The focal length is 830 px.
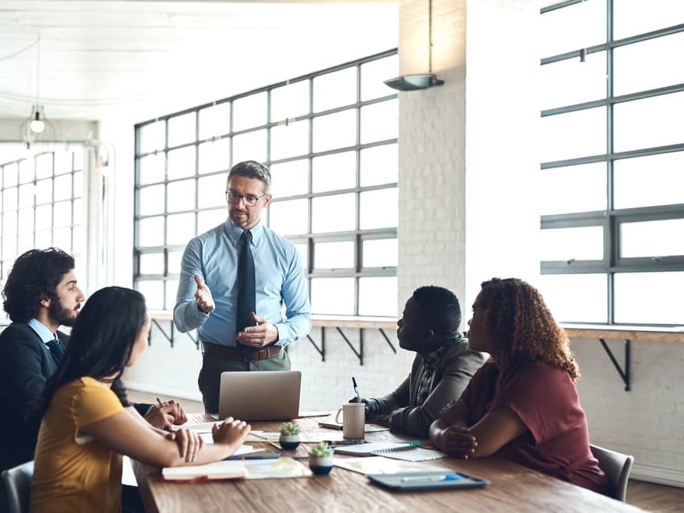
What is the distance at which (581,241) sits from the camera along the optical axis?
5.91 metres

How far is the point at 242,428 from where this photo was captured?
2125 millimetres

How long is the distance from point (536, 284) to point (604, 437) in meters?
1.14

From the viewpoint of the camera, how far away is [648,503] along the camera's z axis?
181 inches

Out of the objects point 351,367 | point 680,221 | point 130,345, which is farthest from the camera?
point 351,367

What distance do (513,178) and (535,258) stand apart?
587mm

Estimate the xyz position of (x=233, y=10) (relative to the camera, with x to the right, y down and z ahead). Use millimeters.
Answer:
(-848, -1927, 6495)

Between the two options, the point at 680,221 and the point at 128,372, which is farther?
the point at 128,372

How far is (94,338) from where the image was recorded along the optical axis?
2006 millimetres

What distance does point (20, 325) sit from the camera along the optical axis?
8.39ft

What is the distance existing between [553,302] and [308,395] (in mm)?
2741

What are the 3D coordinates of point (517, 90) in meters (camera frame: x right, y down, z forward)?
(1.26, -1.19, 5.97)

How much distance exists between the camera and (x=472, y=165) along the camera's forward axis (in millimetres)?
5695

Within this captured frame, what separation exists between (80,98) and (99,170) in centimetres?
86

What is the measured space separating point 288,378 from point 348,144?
525 cm

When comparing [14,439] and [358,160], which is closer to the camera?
[14,439]

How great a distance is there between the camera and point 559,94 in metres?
6.11

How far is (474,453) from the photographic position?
2225 millimetres

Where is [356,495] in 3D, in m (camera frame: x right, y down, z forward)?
(0.03, 0.52, 1.81)

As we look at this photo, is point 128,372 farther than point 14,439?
Yes

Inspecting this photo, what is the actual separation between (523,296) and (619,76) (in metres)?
3.80

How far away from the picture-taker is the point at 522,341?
2364 mm

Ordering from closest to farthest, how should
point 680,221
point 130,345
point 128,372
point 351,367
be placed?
point 130,345 < point 680,221 < point 351,367 < point 128,372
